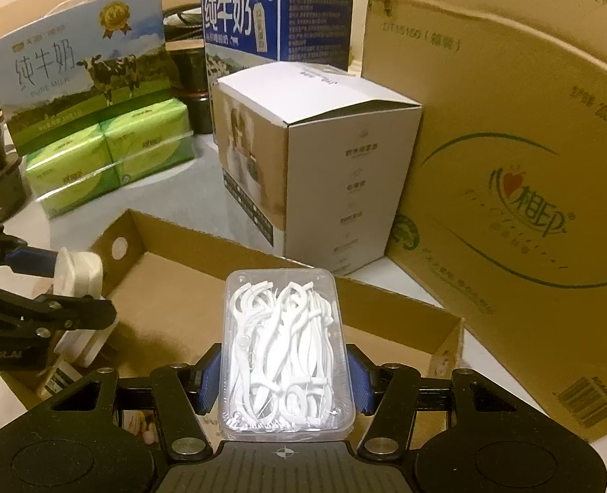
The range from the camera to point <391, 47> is 0.244 m.
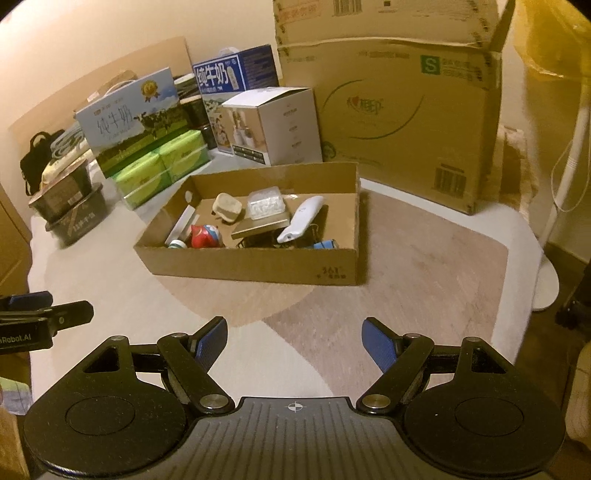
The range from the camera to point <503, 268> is 0.313 m.
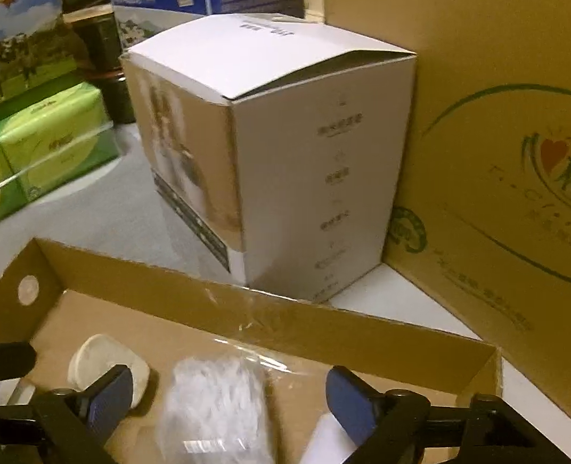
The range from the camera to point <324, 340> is 0.240 m.
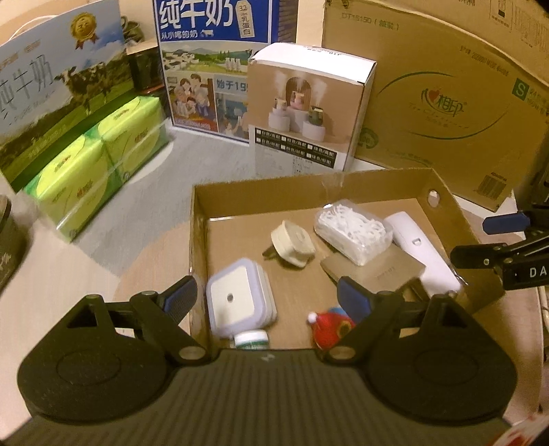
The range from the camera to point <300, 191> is 0.312 m.
